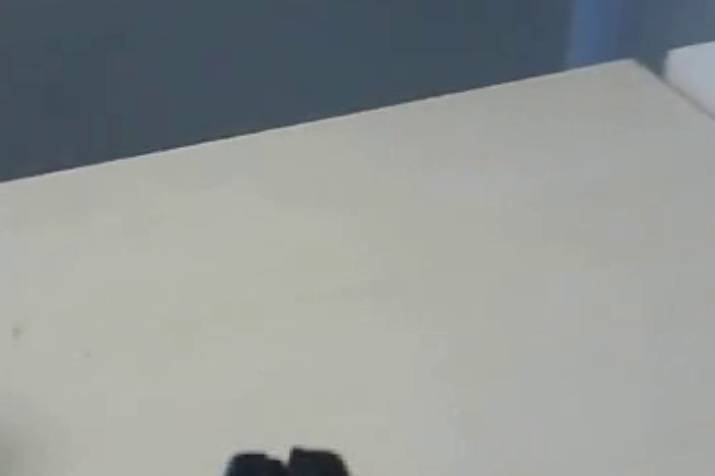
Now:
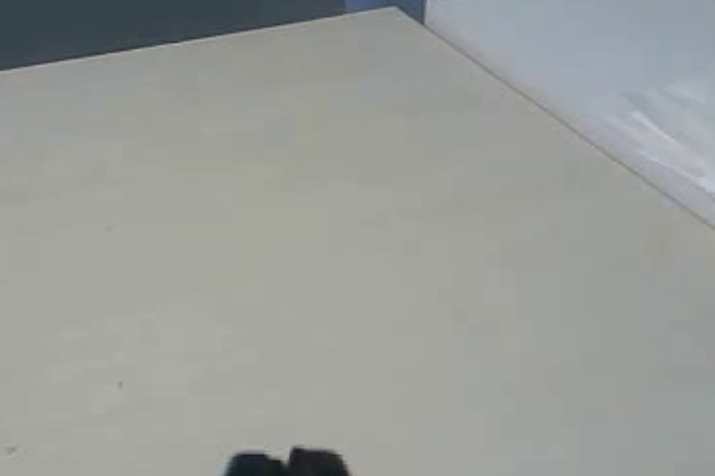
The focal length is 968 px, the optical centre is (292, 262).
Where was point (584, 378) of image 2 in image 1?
out of view
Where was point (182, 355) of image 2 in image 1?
[415, 463]
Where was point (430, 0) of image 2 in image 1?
[671, 54]
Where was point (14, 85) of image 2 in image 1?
[244, 152]
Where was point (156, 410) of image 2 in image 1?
out of view
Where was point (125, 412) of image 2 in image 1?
out of view
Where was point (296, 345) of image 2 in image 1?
[533, 460]
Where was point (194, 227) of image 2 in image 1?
[422, 316]
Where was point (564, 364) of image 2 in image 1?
out of view
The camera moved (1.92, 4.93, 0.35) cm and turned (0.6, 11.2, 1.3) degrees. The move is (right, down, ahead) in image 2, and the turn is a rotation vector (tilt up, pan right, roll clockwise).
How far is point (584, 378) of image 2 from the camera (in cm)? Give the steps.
In image 1: out of view, so can't triangulate
Estimated depth ≈ 38.1 cm
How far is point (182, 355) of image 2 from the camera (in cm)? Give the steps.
In image 1: (415, 463)
Lens distortion: small
Corrected for the turn = (415, 463) rotated by (-0.6, -11.2, -1.3) degrees = (230, 472)
Disparity in y = 472 - 355 = 117 px
Pixels from centre = 472 - 262 = 210 px
Depth = (focal length · move down - pixels from centre · move ahead) / disparity = (968 · 4.93 - 210 · 0.35) / 117 = (4772.24 - 73.5) / 117 = 4698.74 / 117 = 40.2 cm
